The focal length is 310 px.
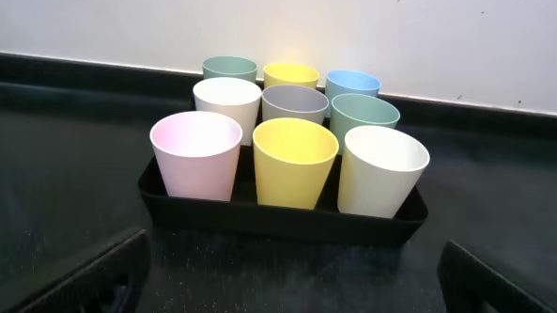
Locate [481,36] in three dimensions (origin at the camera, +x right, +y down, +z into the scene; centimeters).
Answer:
(30.3, -18.0, 45.0)

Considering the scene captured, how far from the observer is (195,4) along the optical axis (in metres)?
0.45

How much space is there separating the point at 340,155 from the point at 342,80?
0.17 m

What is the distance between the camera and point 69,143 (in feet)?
1.28

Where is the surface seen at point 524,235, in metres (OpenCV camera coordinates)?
(0.265, 0.085, 0.323)

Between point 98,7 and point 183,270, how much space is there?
0.43 meters

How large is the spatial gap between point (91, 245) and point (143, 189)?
6.2 centimetres

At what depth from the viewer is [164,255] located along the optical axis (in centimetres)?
26.0

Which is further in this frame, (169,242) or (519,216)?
(519,216)

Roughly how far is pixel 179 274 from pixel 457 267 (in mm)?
220

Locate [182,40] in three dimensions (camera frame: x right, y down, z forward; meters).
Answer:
(-0.151, -0.182, 0.479)

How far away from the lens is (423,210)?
0.28 metres

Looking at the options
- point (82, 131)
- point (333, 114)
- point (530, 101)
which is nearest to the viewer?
point (333, 114)

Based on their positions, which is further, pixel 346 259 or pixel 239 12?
pixel 239 12

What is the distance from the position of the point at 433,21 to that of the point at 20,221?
55.7cm

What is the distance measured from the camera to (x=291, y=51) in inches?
18.90

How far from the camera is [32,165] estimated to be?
0.34 metres

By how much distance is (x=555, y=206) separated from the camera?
376 millimetres

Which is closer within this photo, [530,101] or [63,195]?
[63,195]

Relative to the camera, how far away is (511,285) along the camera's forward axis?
6.4 cm

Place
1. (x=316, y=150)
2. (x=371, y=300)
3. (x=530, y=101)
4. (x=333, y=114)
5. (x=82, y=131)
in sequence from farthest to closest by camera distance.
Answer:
(x=530, y=101) → (x=82, y=131) → (x=333, y=114) → (x=316, y=150) → (x=371, y=300)

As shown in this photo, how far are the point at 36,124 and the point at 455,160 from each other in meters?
0.60

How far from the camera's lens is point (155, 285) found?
0.24 meters
